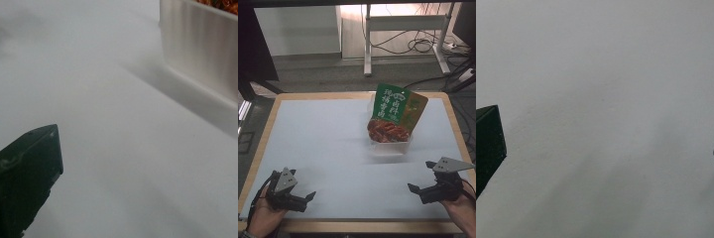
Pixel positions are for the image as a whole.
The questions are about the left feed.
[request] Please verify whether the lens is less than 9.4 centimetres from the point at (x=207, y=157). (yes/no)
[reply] No.
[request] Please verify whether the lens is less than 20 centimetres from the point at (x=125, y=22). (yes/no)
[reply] No.
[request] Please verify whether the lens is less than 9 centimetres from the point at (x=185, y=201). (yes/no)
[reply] No.
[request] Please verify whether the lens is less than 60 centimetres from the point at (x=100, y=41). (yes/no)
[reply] Yes.
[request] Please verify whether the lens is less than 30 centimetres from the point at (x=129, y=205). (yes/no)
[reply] Yes.
